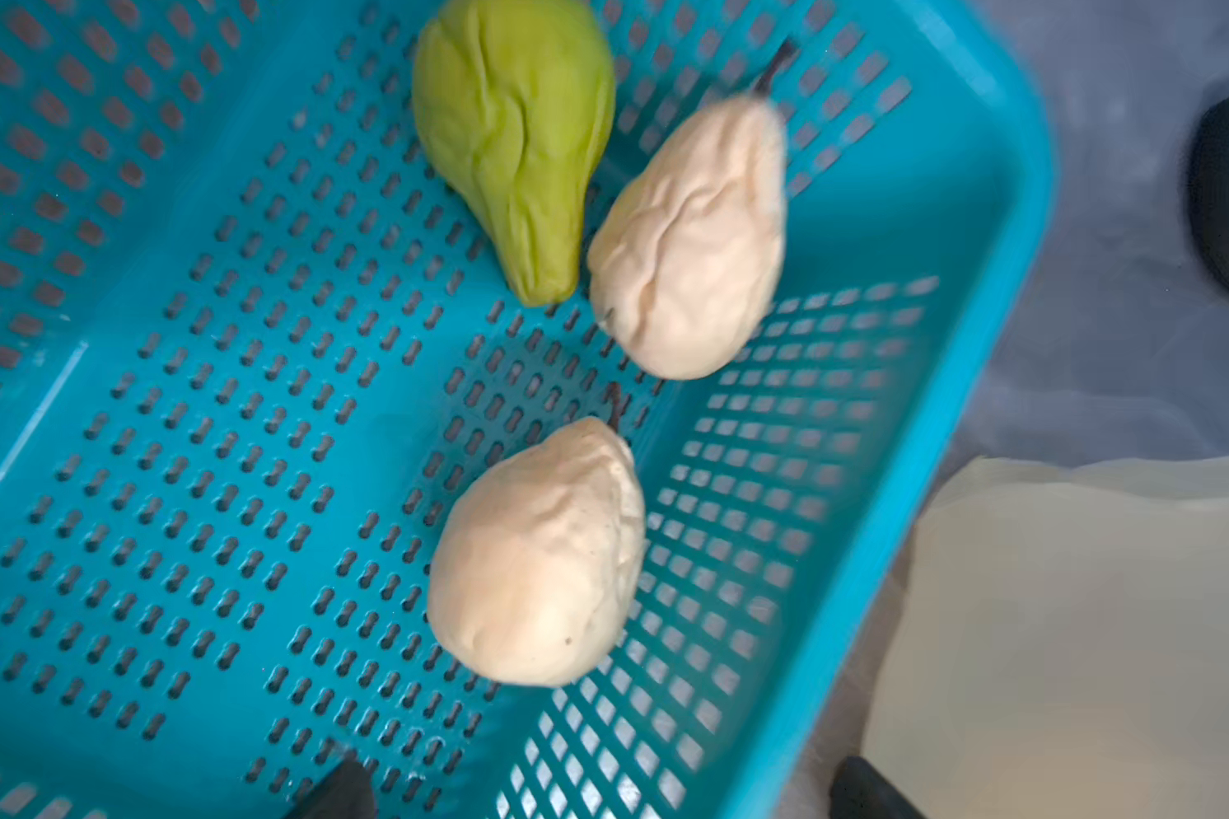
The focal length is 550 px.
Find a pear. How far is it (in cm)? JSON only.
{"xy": [516, 85], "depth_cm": 15.8}
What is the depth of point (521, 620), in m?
0.159
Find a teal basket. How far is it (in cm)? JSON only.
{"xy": [191, 359], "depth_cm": 19.1}
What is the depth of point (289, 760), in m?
0.205
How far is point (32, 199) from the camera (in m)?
0.149
